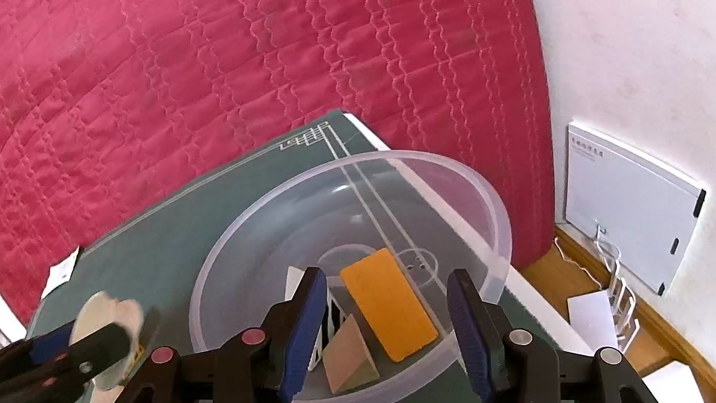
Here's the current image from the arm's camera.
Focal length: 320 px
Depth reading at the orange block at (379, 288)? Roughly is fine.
16 centimetres
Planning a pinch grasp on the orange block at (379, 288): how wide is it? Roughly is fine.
3 centimetres
